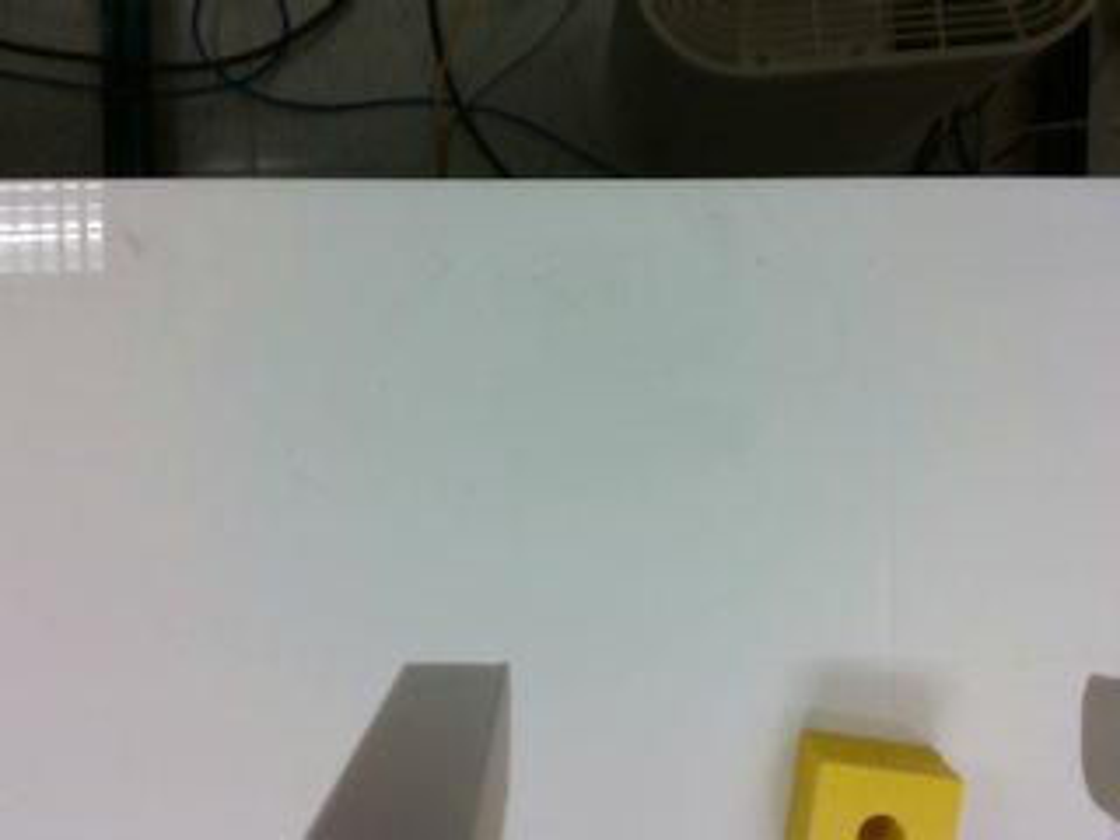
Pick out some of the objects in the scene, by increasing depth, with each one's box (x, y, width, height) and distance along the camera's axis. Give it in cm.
1. yellow block: [788, 732, 174, 108], 37.0 cm
2. black cable: [914, 116, 31, 59], 125.9 cm
3. black cable: [427, 0, 84, 178], 126.7 cm
4. black cable: [0, 0, 350, 74], 127.1 cm

